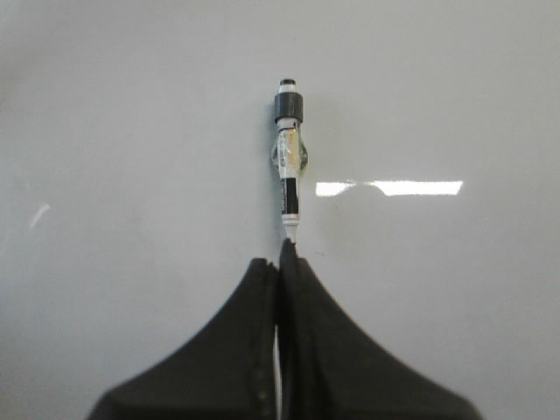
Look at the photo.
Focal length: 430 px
> Could you estimate how much farther the spot at (410, 272) is from the camera than the spot at (313, 280)?
about 242 mm
> Is the spot at (248, 215) nearer than 500 mm to the camera or not? Answer yes or no.
yes
> So is the spot at (395, 184) further from the camera than 140 mm, would you say? Answer yes or no.
yes
> Is the camera more than 210 mm away from the spot at (269, 195)? Answer yes or no.
yes
> What depth does the camera see the spot at (199, 169) at?
about 364 mm
